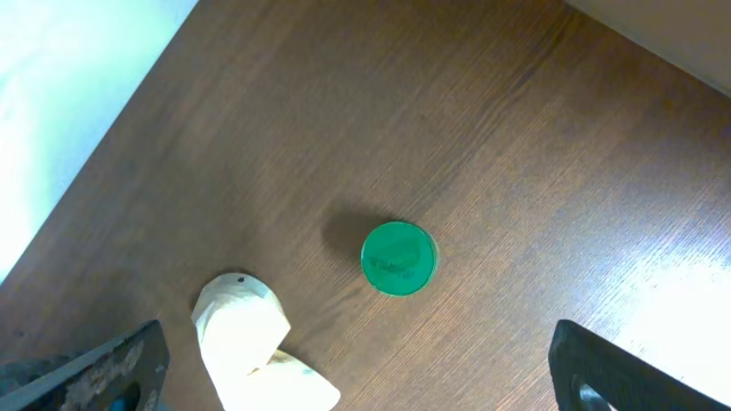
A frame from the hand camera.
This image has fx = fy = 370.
The green-lidded jar at column 399, row 257 — how wide is it in reality?
68 mm
closer one? the green-lidded jar at column 399, row 257 / the beige bag at column 246, row 343
The green-lidded jar
